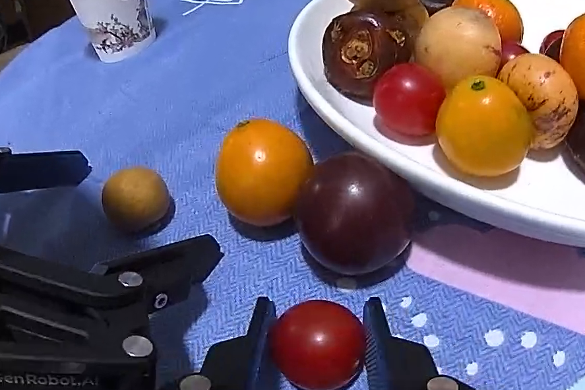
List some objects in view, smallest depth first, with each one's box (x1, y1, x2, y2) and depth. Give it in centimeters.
1. dark brown chestnut: [295, 152, 414, 275], 12.0 cm
2. yellow orange tomato: [436, 75, 534, 177], 13.4 cm
3. small potato: [498, 53, 578, 149], 13.6 cm
4. yellow orange tomato: [216, 118, 313, 227], 13.8 cm
5. dark brown chestnut: [323, 10, 414, 102], 17.3 cm
6. small potato: [395, 1, 429, 39], 18.8 cm

